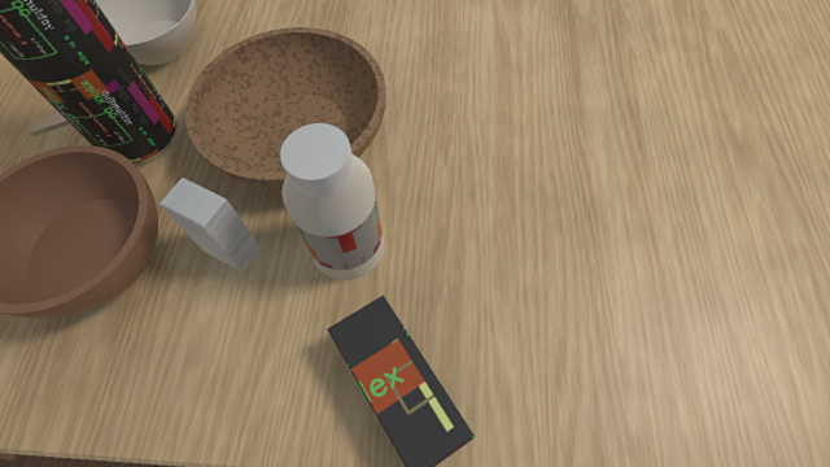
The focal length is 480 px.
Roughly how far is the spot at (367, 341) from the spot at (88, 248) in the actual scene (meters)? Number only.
0.19
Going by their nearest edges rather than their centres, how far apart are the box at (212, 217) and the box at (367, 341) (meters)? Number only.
0.07
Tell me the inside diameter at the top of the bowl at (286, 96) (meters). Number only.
0.11
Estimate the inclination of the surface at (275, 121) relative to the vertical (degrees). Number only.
90
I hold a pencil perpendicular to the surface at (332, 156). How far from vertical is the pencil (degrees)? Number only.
0
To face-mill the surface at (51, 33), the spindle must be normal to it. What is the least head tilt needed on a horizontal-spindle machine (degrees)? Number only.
0
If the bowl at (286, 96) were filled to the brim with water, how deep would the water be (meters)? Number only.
0.03
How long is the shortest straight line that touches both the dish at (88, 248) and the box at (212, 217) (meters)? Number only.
0.02
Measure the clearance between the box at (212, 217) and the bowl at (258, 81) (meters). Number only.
0.02
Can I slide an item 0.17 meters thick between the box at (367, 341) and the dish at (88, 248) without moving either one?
No
